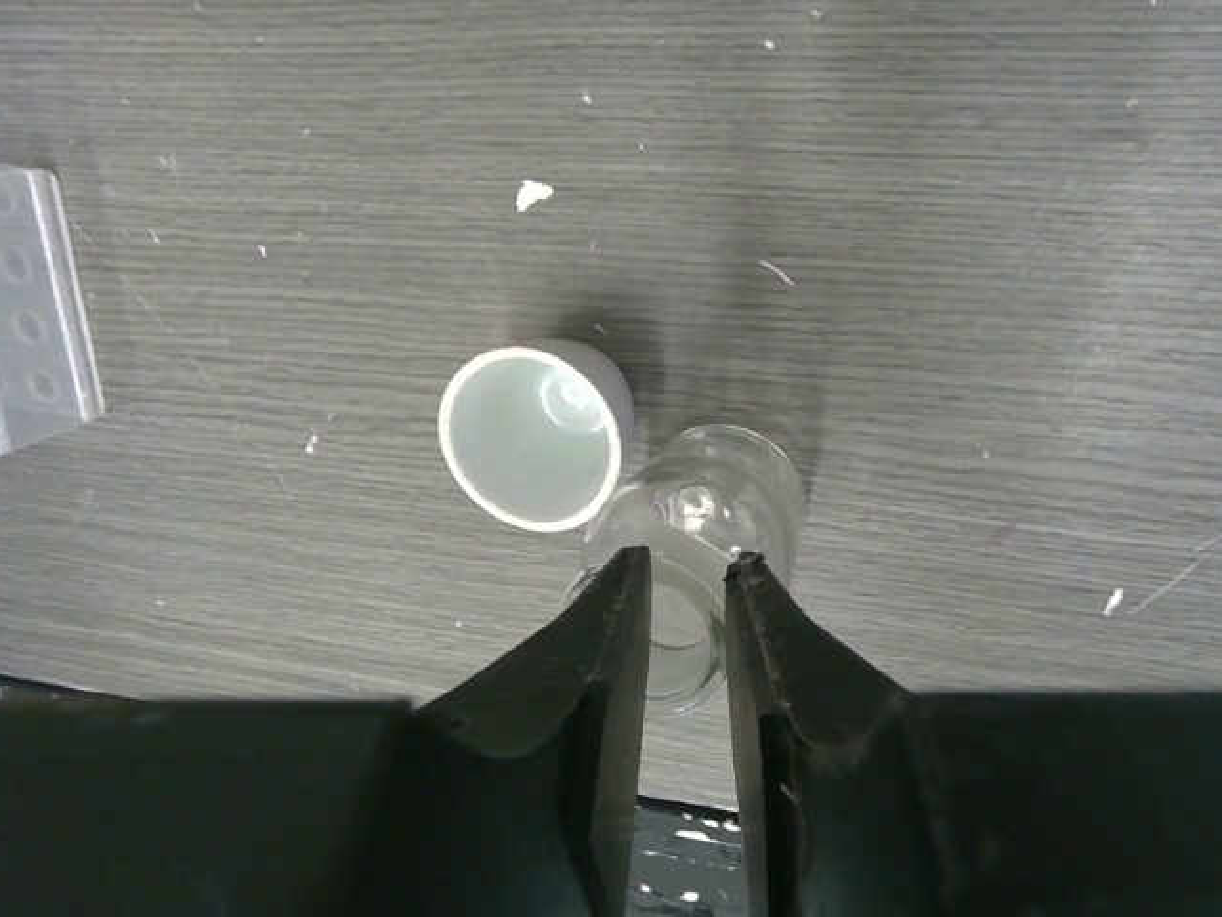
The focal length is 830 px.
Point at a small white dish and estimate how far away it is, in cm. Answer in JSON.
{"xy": [539, 396], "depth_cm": 20.5}
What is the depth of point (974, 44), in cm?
17.7
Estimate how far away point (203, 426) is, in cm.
25.7
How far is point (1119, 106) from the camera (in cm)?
17.5
